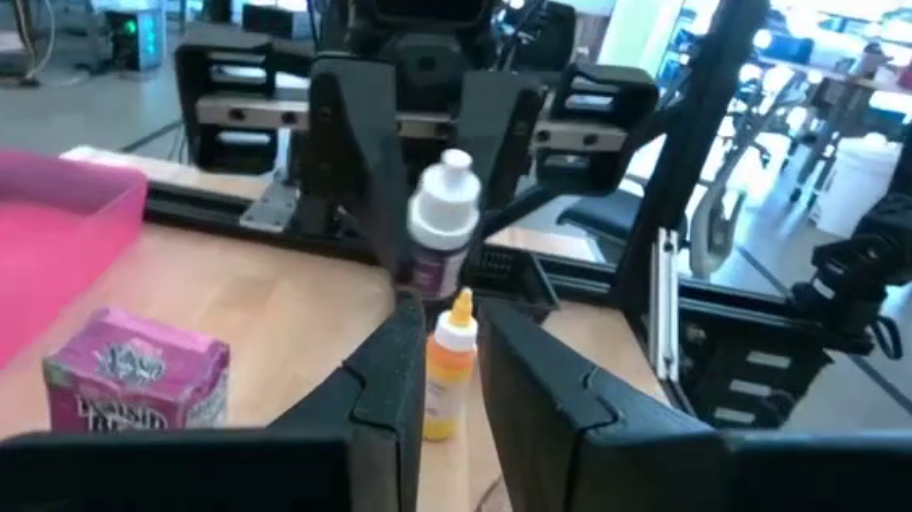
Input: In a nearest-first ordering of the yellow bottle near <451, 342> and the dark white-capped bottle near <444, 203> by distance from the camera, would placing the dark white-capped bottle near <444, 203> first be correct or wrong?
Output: correct
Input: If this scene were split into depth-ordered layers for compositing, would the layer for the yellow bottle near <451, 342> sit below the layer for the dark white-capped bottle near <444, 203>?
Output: yes
